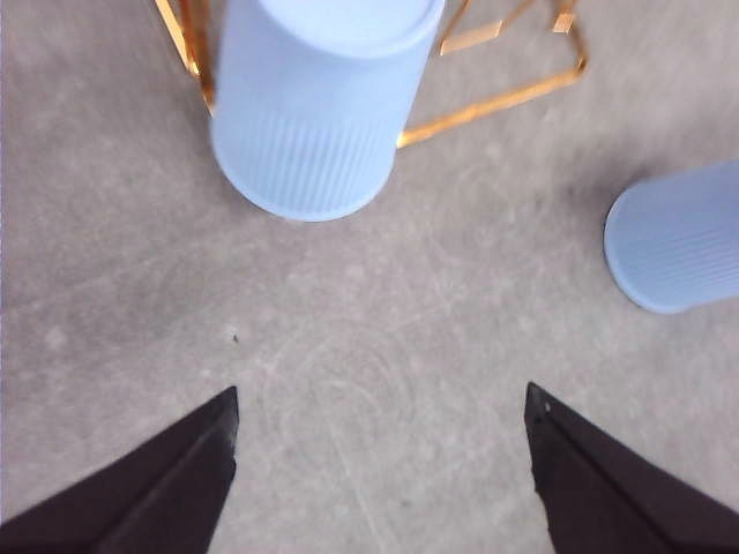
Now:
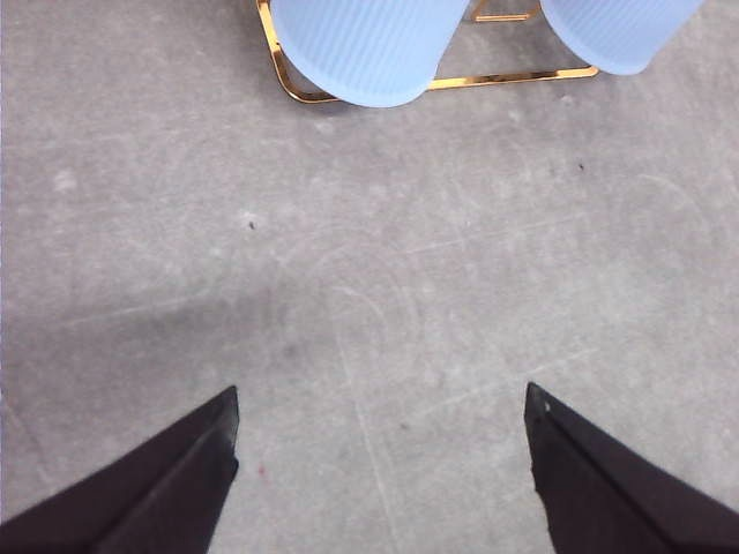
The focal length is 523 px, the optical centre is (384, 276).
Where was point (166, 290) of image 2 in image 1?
[166, 421]
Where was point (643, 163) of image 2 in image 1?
[640, 170]
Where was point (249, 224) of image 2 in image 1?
[233, 338]
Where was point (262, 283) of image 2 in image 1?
[254, 394]
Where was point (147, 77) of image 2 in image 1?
[111, 211]
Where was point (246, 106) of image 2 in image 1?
[212, 216]
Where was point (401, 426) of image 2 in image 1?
[402, 504]
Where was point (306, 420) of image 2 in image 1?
[312, 515]
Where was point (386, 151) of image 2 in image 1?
[359, 228]
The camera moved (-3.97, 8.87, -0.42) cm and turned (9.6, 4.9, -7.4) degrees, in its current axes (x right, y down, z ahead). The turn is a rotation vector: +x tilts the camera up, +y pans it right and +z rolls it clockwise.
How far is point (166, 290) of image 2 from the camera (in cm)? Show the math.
In image 1: (166, 421)
Lens distortion: small
With the camera's turn undone = (166, 421) rotated by (-9.6, -4.9, 7.4) degrees = (71, 493)
Shift in y = 493 - 290 = 203 px
Pixels from centre = 493 - 276 = 217 px
Depth = (focal length * move down - pixels from centre * move ahead) / shift = (523 * 8.87 - 217 * (-0.42)) / 203 = (4639.01 - (-91.14)) / 203 = 4730.15 / 203 = 23.3 cm
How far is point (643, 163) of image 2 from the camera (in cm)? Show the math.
In image 1: (640, 170)
Lens distortion: small
With the camera's turn undone = (640, 170) rotated by (-9.6, -4.9, 7.4) degrees = (589, 290)
Shift in y = 290 - 163 = 127 px
Pixels from centre = 290 - 276 = 14 px
Depth = (focal length * move down - pixels from centre * move ahead) / shift = (523 * 8.87 - 14 * (-0.42)) / 127 = (4639.01 - (-5.88)) / 127 = 4644.89 / 127 = 36.6 cm
